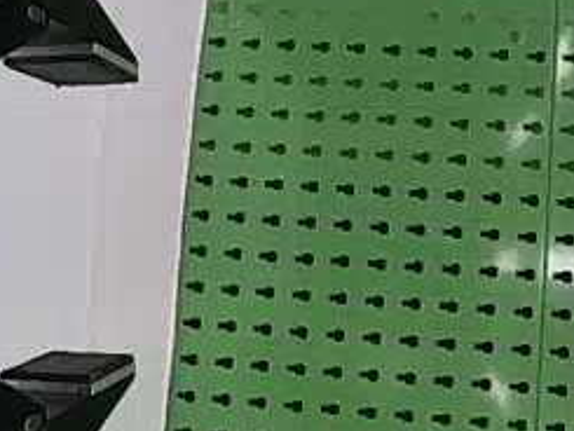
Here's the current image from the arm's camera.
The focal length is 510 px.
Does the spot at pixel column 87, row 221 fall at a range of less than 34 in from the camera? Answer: yes
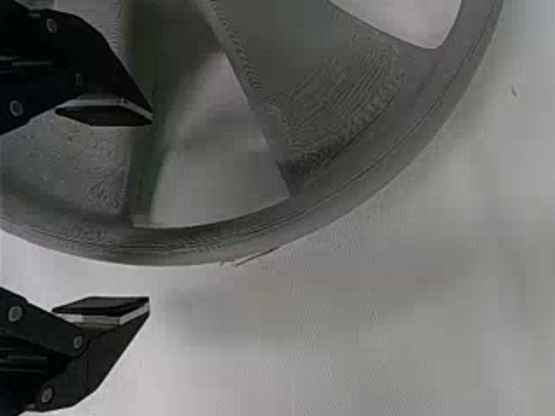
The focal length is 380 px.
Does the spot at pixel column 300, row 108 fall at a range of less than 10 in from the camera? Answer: yes
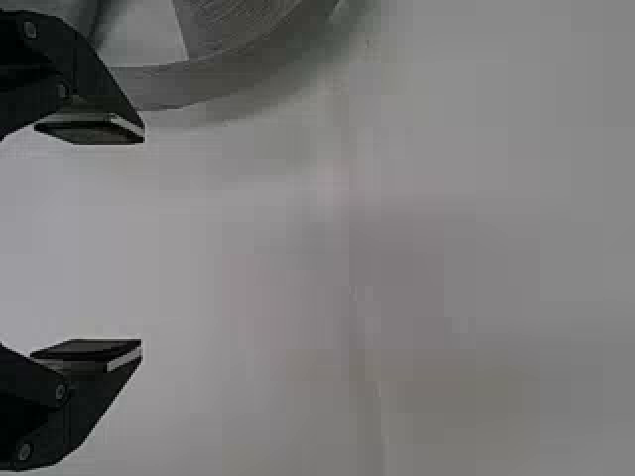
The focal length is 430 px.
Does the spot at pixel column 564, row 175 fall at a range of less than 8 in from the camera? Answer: no
